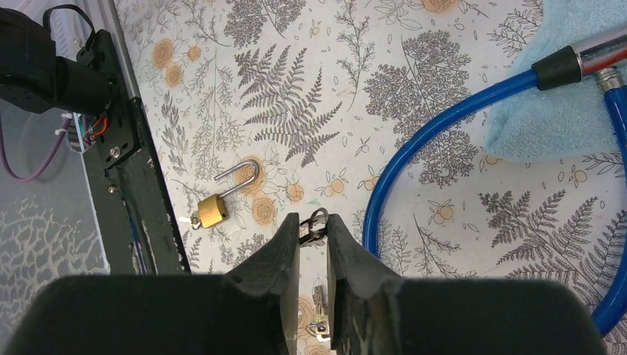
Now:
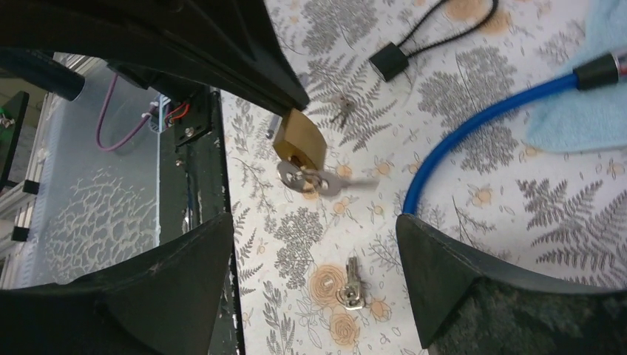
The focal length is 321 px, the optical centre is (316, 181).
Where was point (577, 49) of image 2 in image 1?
[534, 33]
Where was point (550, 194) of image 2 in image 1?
[513, 207]
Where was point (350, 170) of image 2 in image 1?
[301, 189]
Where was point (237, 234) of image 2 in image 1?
[194, 266]
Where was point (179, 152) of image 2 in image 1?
[109, 176]
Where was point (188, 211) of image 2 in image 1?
[135, 245]
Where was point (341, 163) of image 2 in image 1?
[291, 181]
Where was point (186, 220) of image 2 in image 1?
[136, 254]
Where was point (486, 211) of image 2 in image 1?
[449, 229]
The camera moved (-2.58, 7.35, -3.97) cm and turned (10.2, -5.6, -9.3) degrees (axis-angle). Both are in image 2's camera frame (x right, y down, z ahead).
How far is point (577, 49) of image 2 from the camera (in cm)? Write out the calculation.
In image 1: (534, 33)
Lens distortion: small
Without the rotation = (534, 33) rotated by (-10.2, 5.6, 9.3) degrees = (587, 128)
Shift in y = 128 - 49 = 79 px
Pixels from centre = 128 - 181 = -53 px
Depth = (focal length · move down - pixels from centre · move ahead) / shift = (321 · 7.35 - (-53) · (-3.97)) / 79 = (2359.35 - 210.41) / 79 = 2148.94 / 79 = 27.2 cm
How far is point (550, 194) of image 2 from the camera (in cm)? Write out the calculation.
In image 1: (513, 207)
Lens distortion: small
Without the rotation = (513, 207) rotated by (-10.2, 5.6, 9.3) degrees = (556, 308)
Shift in y = 308 - 194 = 114 px
Pixels from centre = 308 - 181 = 127 px
Depth = (focal length · move down - pixels from centre · move ahead) / shift = (321 · 7.35 - 127 · (-3.97)) / 114 = (2359.35 - (-504.19)) / 114 = 2863.54 / 114 = 25.1 cm
